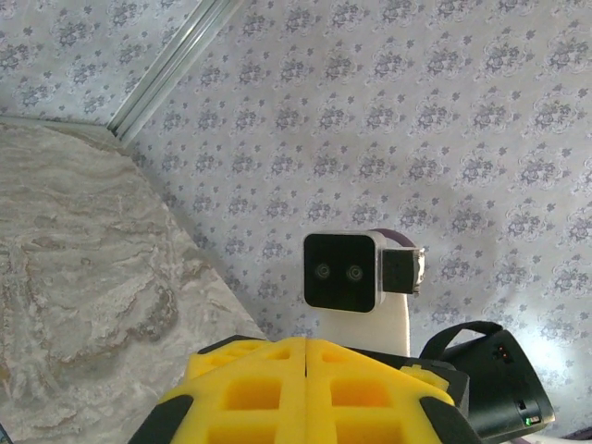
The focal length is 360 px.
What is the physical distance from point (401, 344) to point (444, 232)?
0.490m

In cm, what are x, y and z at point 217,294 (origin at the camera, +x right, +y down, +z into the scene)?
(-14.5, 13.8, 69.2)

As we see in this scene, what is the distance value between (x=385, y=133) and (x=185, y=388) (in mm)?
600

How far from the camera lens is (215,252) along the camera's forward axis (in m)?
0.728

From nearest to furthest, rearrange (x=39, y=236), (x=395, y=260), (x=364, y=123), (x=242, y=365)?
(x=242, y=365)
(x=395, y=260)
(x=39, y=236)
(x=364, y=123)

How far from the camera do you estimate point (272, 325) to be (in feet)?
2.344

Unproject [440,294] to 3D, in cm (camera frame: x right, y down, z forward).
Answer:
(25.8, 12.7, 63.5)

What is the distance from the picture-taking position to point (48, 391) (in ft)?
1.269

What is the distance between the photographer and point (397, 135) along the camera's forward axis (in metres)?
0.609

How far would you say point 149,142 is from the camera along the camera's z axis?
0.737 m

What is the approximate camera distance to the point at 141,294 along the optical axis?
0.559 metres

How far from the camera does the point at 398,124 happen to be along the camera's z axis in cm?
60.6

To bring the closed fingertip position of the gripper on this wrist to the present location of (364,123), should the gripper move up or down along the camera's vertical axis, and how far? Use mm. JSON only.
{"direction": "up", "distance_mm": 201}

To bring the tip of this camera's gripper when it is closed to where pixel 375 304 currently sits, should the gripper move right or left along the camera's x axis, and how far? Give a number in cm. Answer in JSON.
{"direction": "right", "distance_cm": 3.4}

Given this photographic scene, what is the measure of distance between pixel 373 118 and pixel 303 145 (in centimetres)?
12.7

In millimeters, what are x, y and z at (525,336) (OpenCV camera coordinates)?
(386, 190, 598)

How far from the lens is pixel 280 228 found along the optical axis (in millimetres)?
683

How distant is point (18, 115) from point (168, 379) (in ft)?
1.587

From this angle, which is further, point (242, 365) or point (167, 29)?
point (167, 29)

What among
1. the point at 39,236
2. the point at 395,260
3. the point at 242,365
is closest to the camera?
the point at 242,365

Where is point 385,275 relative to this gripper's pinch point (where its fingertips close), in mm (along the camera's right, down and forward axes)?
(40, -10, 72)

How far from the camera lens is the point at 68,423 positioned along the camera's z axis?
383 millimetres

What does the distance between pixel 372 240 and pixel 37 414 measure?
1.341 feet

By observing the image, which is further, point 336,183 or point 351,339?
point 336,183

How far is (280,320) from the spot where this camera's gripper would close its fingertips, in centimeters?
63.4

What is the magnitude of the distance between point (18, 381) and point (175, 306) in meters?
0.240

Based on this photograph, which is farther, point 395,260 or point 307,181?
point 307,181
